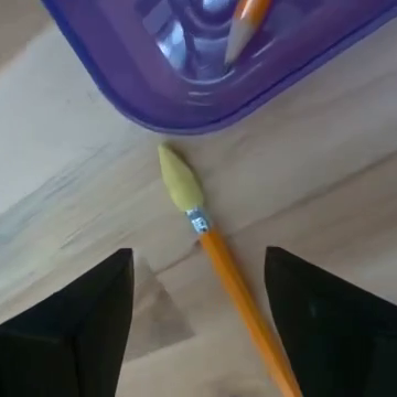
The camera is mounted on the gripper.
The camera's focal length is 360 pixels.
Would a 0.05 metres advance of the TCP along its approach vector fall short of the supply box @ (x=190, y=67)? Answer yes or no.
No.
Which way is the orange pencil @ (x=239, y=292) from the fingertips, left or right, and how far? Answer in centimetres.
1.6 centimetres right.
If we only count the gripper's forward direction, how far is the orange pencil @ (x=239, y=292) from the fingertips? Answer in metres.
Approximately 0.020 metres.
